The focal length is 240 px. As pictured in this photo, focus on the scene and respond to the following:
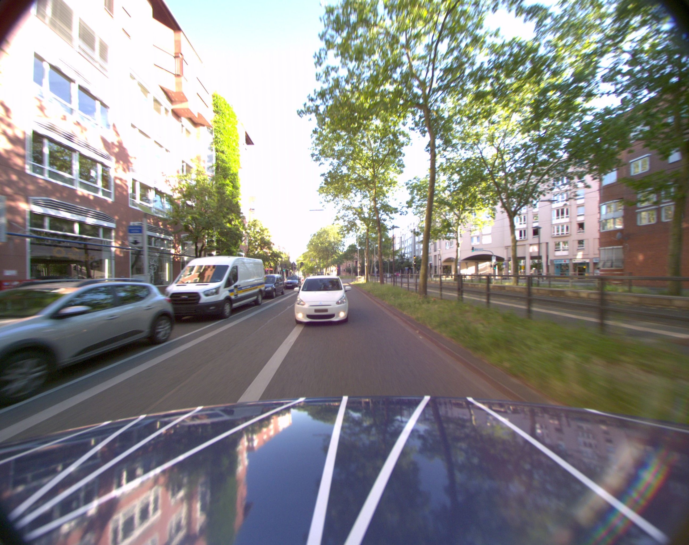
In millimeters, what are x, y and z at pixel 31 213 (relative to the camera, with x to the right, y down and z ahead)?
(-13445, -2631, 10336)

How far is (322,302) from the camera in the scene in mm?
7173

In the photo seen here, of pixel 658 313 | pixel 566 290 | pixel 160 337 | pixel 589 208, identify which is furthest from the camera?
pixel 589 208

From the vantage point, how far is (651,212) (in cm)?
2584

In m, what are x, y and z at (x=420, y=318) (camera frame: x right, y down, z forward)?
(2.29, 1.32, 7.46)

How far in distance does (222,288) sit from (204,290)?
596mm

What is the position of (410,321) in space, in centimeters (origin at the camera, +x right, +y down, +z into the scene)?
(199, 142, 746)

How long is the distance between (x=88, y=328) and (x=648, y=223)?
38.1 m

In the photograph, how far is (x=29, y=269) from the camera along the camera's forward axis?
33.9 feet

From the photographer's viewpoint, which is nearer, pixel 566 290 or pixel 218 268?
pixel 218 268

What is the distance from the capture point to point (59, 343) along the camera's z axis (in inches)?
142

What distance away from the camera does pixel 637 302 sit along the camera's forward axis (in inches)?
403

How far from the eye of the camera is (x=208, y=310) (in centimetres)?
797

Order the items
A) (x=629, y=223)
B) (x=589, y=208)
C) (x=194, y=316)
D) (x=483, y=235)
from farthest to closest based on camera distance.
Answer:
(x=483, y=235), (x=589, y=208), (x=629, y=223), (x=194, y=316)

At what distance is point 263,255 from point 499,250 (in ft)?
148

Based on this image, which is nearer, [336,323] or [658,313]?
[336,323]

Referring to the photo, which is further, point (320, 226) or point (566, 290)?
point (320, 226)

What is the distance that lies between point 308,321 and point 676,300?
14.0 metres

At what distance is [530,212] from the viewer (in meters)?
44.0

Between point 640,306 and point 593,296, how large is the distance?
197 cm

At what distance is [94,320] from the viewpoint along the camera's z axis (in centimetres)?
423

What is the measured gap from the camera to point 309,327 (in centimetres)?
762

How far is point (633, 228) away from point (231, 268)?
36270mm
